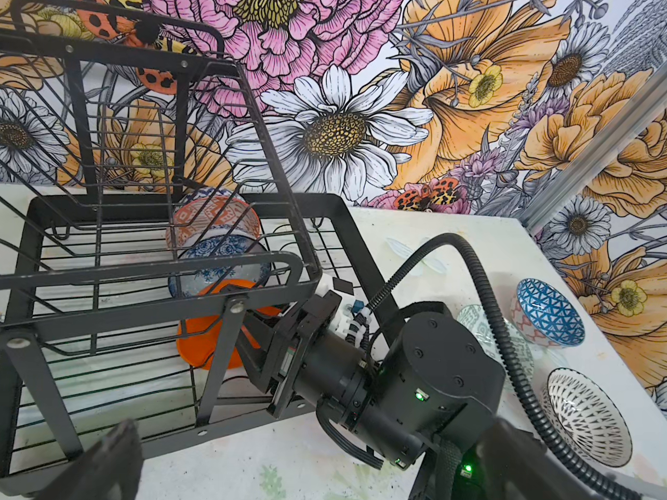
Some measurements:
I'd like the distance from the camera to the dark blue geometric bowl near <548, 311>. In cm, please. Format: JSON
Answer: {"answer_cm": 62.7}
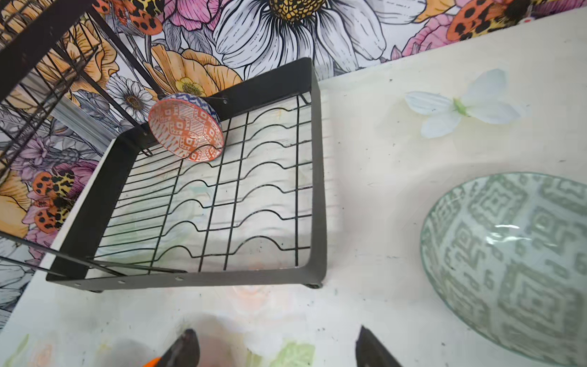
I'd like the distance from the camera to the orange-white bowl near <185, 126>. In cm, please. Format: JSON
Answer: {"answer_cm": 37.3}
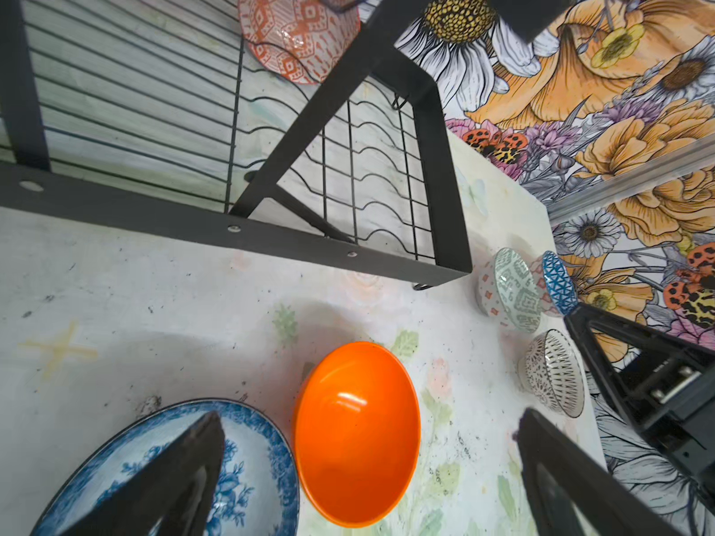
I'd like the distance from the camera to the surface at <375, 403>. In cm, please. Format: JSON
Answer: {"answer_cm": 27.2}
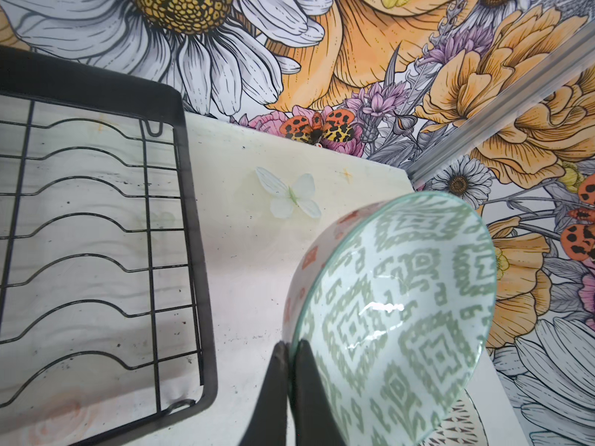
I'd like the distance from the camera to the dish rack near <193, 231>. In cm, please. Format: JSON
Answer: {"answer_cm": 22.0}
